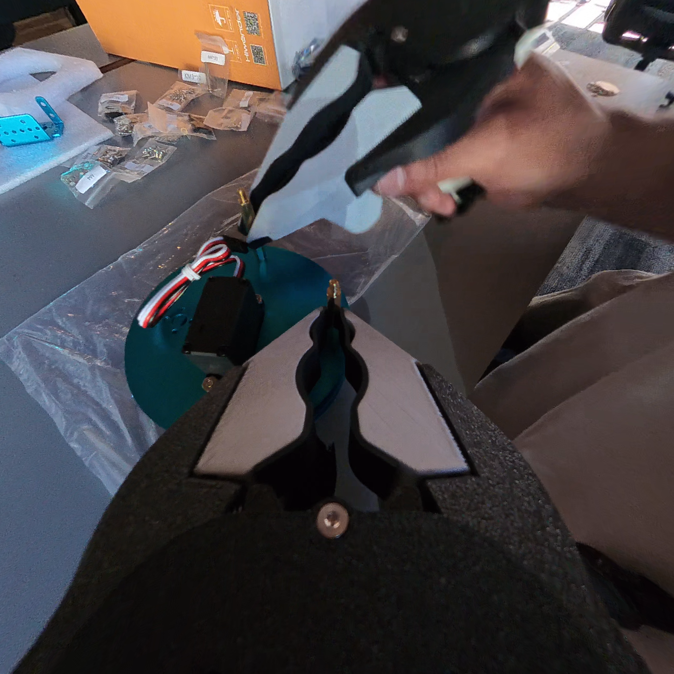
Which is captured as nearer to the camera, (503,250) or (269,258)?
(269,258)

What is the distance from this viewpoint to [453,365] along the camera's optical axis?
0.189 metres

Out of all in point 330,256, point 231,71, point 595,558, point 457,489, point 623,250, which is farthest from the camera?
point 623,250

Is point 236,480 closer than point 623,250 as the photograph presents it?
Yes

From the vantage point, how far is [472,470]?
64mm

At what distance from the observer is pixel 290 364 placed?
95mm

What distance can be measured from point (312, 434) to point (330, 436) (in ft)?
0.334

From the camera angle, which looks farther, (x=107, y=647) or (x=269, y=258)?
(x=269, y=258)

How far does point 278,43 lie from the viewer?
310 millimetres

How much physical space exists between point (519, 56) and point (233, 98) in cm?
33.7

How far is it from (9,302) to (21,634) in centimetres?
20.8

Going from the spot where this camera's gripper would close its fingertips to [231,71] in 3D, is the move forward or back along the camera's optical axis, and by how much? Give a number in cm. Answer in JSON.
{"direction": "forward", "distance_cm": 19.3}

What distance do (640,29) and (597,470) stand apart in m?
2.268

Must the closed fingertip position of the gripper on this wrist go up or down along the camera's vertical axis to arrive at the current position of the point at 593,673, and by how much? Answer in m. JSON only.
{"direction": "down", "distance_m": 0.058}

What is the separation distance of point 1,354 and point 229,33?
0.385 meters

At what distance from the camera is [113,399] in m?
0.179

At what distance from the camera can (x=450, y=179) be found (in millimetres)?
149

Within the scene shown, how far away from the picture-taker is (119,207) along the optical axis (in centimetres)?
25.8

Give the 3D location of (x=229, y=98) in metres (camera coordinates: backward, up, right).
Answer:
(-0.339, 0.286, -0.129)

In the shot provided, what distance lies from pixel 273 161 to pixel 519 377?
20.8cm

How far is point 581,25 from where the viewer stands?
2249 millimetres

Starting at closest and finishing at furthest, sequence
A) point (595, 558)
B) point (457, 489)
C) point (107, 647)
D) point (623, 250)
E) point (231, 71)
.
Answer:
1. point (107, 647)
2. point (457, 489)
3. point (595, 558)
4. point (231, 71)
5. point (623, 250)

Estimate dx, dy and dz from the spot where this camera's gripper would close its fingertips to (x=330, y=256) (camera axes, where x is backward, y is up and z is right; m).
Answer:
(-0.079, 0.052, -0.006)

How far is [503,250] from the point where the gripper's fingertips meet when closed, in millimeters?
170

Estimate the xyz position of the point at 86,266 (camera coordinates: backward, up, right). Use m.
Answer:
(-0.228, 0.056, -0.201)

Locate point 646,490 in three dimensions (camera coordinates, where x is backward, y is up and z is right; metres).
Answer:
(-0.129, -0.070, 0.141)

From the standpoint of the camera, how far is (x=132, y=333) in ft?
0.504
